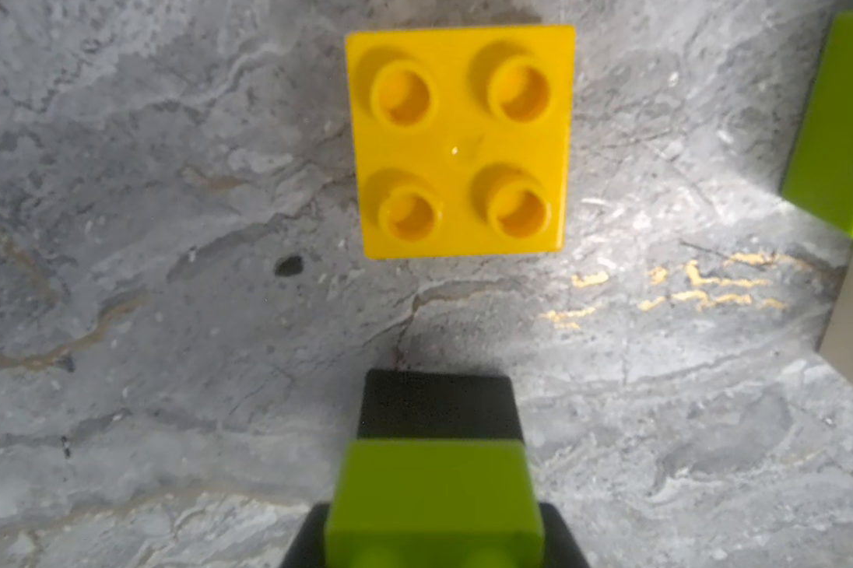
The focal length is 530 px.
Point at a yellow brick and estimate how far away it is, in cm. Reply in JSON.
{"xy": [461, 99], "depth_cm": 7.3}
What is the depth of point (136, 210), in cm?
9.9
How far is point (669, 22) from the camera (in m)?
0.089
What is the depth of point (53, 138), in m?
0.094
